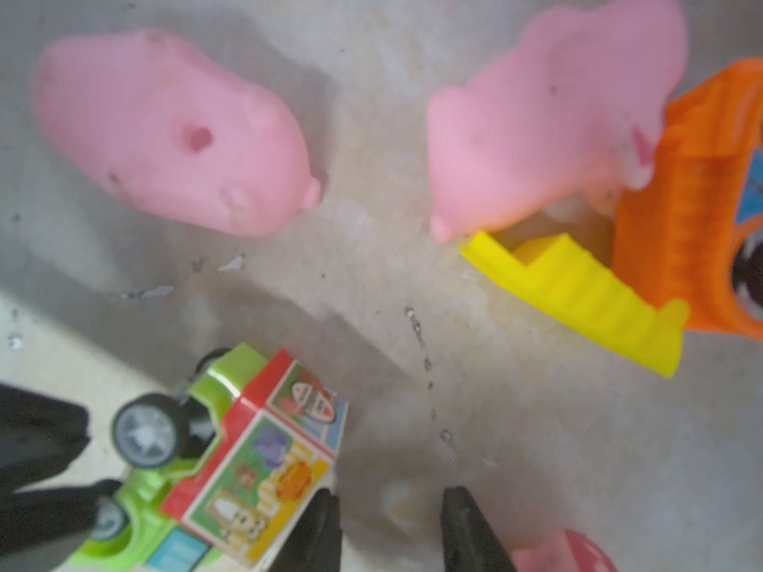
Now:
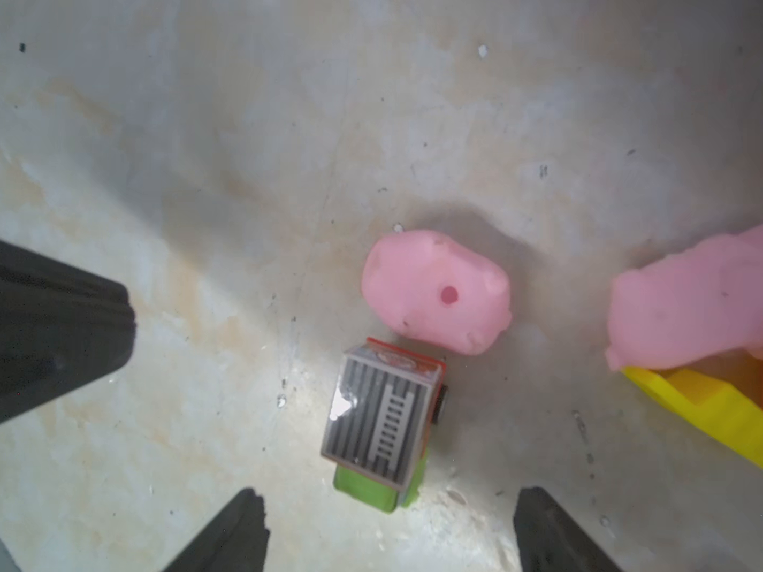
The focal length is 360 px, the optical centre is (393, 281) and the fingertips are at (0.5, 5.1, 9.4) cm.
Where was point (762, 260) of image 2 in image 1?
[604, 34]
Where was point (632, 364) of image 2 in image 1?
[458, 228]
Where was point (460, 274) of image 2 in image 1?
[204, 99]
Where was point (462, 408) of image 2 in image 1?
[271, 320]
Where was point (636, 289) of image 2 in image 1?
[453, 108]
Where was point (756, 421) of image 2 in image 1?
[595, 278]
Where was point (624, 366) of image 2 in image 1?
[452, 236]
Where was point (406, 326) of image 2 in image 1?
[116, 183]
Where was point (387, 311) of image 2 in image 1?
[87, 162]
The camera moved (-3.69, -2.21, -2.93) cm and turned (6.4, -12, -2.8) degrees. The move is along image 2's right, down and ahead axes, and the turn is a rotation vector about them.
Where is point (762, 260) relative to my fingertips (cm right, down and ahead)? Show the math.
Same point in image 1: (604, 34)
Lens distortion: small
Corrected for the turn = (604, 34) rotated by (-6.4, 12, 2.8) degrees = (713, 68)
Parallax in y = 68 - 260 = -192 px
Pixels from centre = 68 - 281 = -213 px
Depth = (focal length * move down - pixels from centre * move ahead) / parallax = (360 * (-2.21) - (-213) * (-2.93)) / (-192) = (-795.6 - 624.09) / (-192) = -1419.69 / (-192) = 7.4 cm
Right of the camera = (x - centre x) * depth / focal length = (762 - 393) * 7.4 / 360 = 7.6 cm
Down from the camera = (y - centre y) * depth / focal length = (260 - 281) * 7.4 / 360 = -0.4 cm
Offset = (right, down, depth) - fingertips = (7.6, -0.4, 7.4) - (0.5, 5.1, 9.4) = (7.1, -5.5, -2.0) cm
Would the fingertips close on that exact spot? no
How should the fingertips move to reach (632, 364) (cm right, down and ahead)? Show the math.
Same point in image 1: (458, 228)
Lens distortion: small, but non-square pixels can throw off triangulation
Depth by eye ~ 9.8 cm
Right of the camera ~ 6.5 cm
Down from the camera ~ 2.1 cm
Offset = (right, down, depth) - fingertips = (6.5, 2.1, 9.8) - (0.5, 5.1, 9.4) = (6.0, -3.0, 0.4) cm
Would the fingertips close on that exact spot? no
